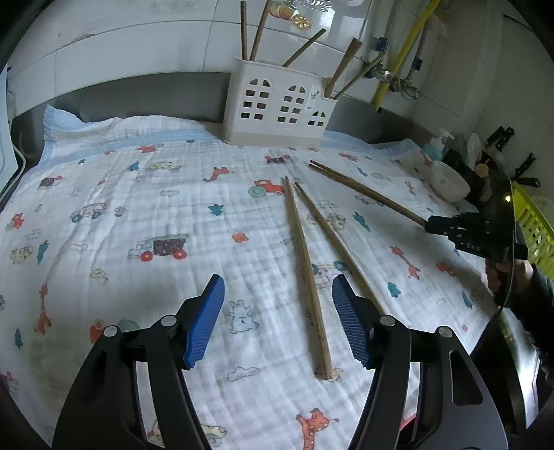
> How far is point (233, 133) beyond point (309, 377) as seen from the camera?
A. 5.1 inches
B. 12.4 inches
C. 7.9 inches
C. 7.9 inches
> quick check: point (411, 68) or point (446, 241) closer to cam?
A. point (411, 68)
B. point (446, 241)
B. point (446, 241)
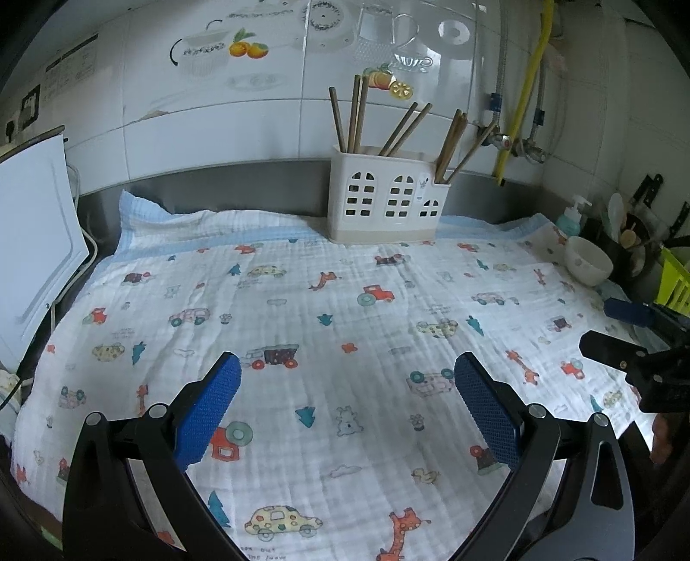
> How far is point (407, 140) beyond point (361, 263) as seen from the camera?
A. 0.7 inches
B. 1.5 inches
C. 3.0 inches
C. 3.0 inches
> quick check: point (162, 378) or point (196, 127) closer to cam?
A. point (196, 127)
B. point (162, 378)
B. point (162, 378)
